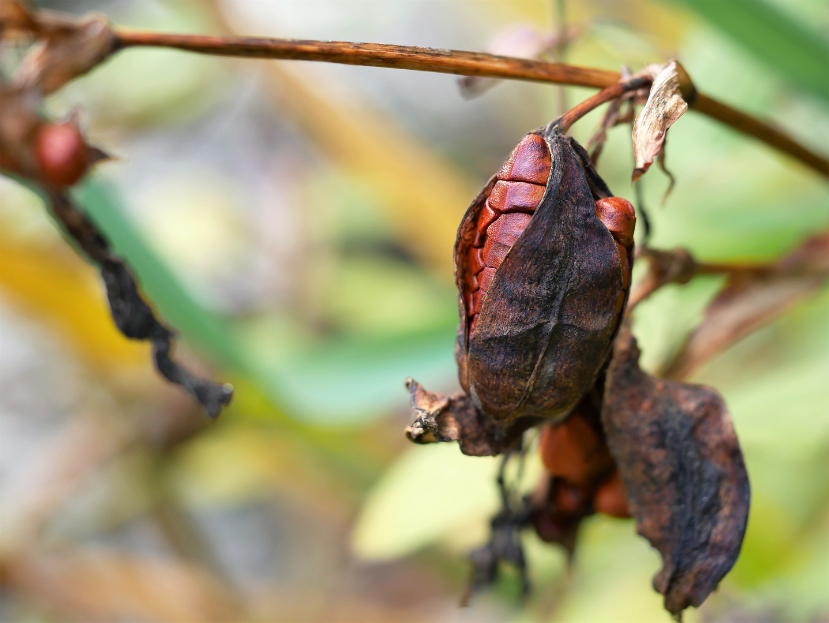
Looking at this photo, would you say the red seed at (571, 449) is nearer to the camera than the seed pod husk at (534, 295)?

nope

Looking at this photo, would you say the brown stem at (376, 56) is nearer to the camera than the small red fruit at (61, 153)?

yep

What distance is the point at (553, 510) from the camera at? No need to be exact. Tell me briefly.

The point at (553, 510) lies at roughly 0.13 meters from the camera.

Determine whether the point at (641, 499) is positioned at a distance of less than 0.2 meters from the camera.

yep

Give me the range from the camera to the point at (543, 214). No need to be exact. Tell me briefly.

The camera is separated from the point at (543, 214) by 0.10 meters.

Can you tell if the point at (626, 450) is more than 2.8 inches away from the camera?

yep

